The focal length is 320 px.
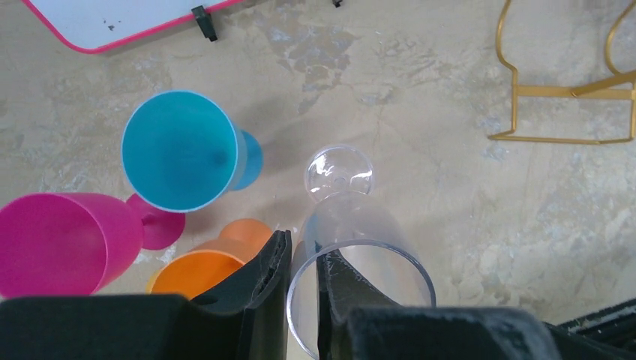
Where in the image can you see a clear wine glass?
(352,247)

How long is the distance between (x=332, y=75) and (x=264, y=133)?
109mm

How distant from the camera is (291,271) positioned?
11.5 cm

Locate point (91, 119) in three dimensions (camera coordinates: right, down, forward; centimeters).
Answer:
(-27.2, -7.5, 37.5)

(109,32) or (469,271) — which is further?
(469,271)

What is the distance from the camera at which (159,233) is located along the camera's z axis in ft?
1.254

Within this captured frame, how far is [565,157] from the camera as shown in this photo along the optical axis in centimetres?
41.6

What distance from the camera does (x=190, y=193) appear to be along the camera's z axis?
0.258 m

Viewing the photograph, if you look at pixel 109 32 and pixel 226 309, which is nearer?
pixel 226 309

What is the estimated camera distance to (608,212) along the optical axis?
42.2cm

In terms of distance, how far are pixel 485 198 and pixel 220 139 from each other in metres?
0.330

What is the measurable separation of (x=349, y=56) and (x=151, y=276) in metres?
0.359

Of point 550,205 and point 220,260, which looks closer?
point 220,260

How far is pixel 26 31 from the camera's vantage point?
14.46 inches

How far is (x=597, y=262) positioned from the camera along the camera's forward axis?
1.391 ft

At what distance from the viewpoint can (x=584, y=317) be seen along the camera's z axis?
0.426m

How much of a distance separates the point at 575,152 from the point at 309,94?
35.4 cm

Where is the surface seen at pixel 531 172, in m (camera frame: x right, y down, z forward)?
(0.270, -0.013, 0.414)
